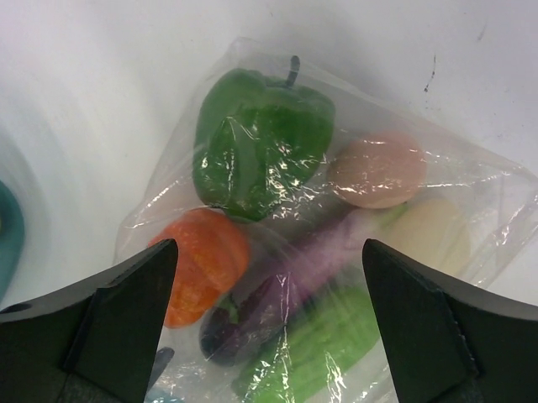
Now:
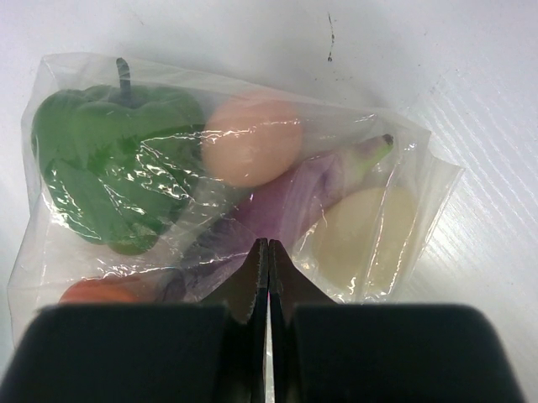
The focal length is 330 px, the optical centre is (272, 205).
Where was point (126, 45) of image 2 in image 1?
[251, 29]
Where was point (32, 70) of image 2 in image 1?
[152, 24]
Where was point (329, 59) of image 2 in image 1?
[425, 90]
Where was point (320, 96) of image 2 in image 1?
[410, 117]
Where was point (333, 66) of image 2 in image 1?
[426, 96]
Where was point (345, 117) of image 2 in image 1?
[428, 140]
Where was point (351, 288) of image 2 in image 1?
hidden
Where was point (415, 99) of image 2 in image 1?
[485, 139]
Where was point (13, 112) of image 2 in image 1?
[119, 57]
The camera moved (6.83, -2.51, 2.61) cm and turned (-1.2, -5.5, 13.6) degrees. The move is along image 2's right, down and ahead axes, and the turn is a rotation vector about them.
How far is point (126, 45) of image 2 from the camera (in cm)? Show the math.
Match in image 1: (251, 29)
Lens distortion: small
Without the rotation = (251, 29) rotated by (1.2, 5.5, -13.6) degrees = (241, 28)
Disparity in x = 241 − 126 = 115 px
Pixels from centre = 241 − 272 = -31 px
Depth = (focal length × move right − pixels from centre × move ahead) / disparity = (330 × 6.83 − (-31) × 2.61) / 115 = (2253.9 − (-80.91)) / 115 = 2334.81 / 115 = 20.3 cm
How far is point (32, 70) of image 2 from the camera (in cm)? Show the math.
Match in image 1: (152, 24)
Lens distortion: small
Without the rotation = (152, 24) rotated by (1.2, 5.5, -13.6) degrees = (147, 51)
Disparity in x = 147 − 32 = 115 px
Pixels from centre = 147 − 272 = -125 px
Depth = (focal length × move right − pixels from centre × move ahead) / disparity = (330 × 6.83 − (-125) × 2.61) / 115 = (2253.9 − (-326.25)) / 115 = 2580.15 / 115 = 22.4 cm
